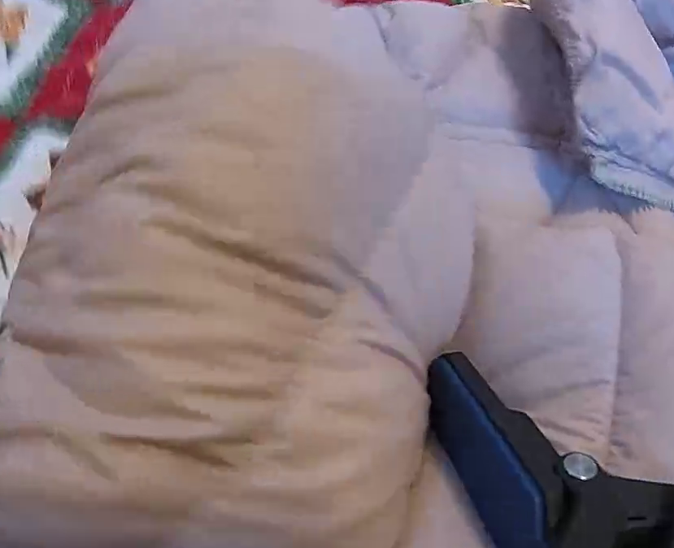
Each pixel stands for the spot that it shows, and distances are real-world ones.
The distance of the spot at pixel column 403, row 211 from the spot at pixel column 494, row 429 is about 2 inches.
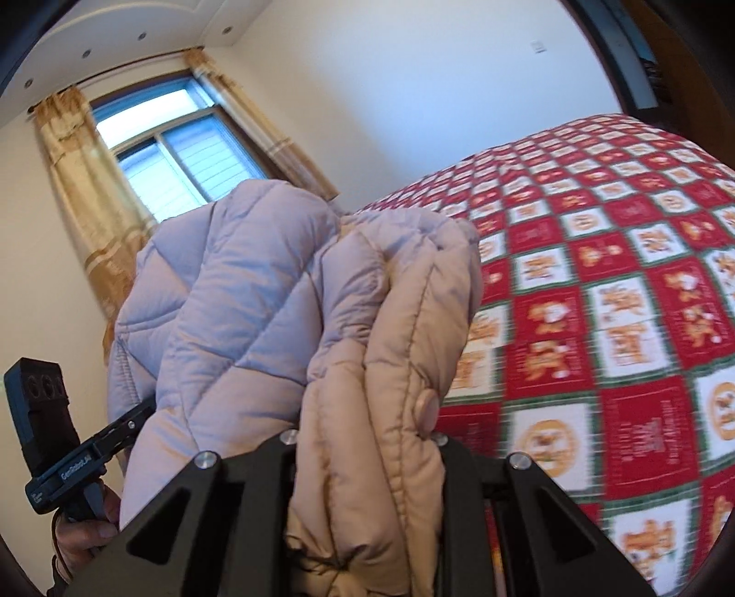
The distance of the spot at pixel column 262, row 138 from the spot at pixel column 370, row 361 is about 85 inches.
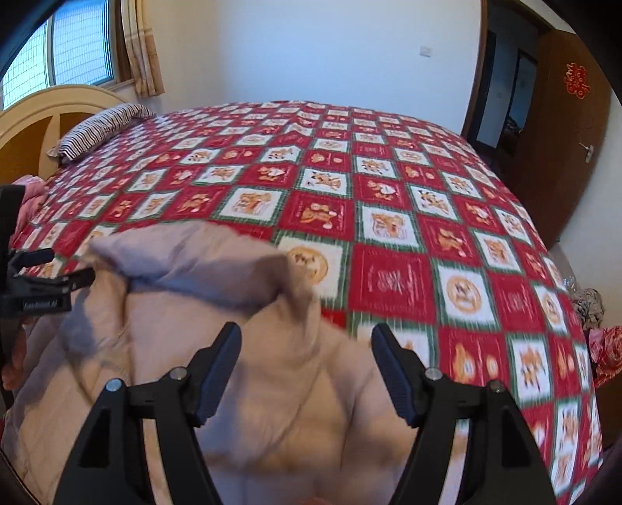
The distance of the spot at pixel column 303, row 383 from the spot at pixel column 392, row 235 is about 9 inches.
